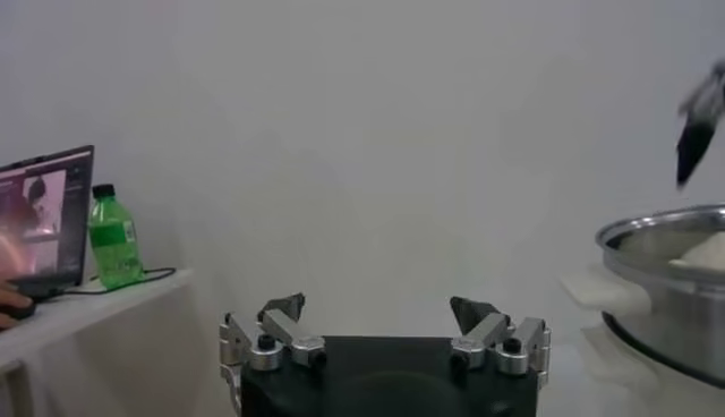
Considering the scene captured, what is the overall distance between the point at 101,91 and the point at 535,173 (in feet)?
2.994

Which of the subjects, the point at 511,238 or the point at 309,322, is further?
the point at 309,322

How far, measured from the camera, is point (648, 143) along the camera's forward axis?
1.754 feet

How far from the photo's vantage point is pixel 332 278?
717mm

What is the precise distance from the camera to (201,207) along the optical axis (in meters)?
0.786

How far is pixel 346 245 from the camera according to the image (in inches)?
27.51

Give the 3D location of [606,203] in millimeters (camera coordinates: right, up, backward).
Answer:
(369, 10, -562)

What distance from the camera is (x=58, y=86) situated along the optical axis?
0.856m

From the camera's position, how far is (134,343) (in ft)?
2.982

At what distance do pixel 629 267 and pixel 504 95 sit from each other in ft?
1.249

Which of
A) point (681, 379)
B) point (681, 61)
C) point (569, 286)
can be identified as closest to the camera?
point (681, 379)

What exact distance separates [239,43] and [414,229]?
483 mm

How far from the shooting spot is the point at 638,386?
27.7cm

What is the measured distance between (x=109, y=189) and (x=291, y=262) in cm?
33.3

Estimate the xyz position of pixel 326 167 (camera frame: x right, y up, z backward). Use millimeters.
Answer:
(-69, 79, -690)

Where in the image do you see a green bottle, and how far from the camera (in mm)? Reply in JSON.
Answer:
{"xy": [111, 239], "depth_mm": 583}

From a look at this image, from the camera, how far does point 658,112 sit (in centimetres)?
52.5

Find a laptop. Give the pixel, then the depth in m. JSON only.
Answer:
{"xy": [45, 222], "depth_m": 0.688}

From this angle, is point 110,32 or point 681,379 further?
point 110,32
